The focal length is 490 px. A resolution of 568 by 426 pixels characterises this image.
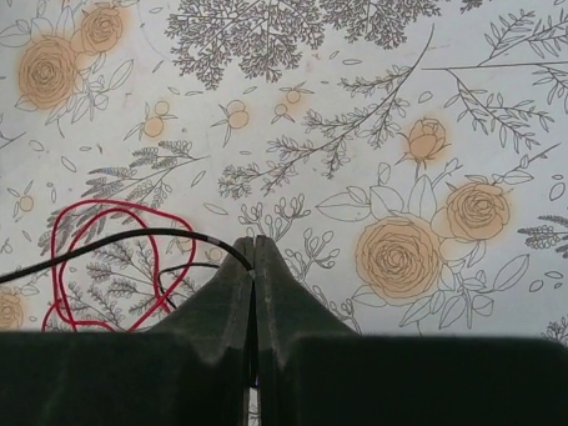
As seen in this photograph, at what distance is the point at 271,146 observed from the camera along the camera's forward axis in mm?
245

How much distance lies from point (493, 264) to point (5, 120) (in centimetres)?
27.4

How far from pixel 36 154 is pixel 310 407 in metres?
0.284

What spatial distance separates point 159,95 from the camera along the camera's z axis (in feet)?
0.847

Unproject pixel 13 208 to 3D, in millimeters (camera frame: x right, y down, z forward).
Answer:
(-157, -3, 275)

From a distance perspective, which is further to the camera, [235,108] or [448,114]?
[235,108]

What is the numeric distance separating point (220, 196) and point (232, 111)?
0.044m

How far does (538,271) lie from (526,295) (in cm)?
1.2

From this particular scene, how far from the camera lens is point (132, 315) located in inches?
10.16

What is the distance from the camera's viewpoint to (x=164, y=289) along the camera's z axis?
255mm

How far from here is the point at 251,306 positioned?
9.5cm

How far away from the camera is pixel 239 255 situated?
12.6cm

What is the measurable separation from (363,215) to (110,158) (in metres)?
0.139

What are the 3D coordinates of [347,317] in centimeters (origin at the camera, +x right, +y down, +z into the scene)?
(3.0, 4.9, 23.6)

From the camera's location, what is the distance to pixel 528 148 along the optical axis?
0.221 meters

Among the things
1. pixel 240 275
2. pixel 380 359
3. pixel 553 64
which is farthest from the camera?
pixel 553 64

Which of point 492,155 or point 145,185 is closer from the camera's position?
point 492,155

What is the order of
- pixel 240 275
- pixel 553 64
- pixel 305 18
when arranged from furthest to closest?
pixel 305 18
pixel 553 64
pixel 240 275

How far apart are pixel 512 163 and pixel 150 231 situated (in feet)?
0.584

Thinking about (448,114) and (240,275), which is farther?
(448,114)

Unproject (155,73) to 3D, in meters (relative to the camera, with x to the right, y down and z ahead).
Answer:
(-0.070, -0.076, 0.259)

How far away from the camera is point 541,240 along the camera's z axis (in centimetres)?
21.9

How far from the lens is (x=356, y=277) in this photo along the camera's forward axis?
9.25 inches
